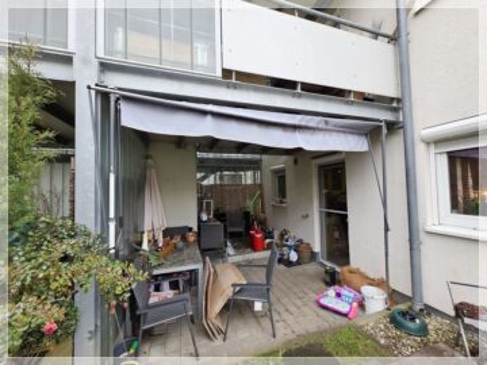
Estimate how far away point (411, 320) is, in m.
1.99
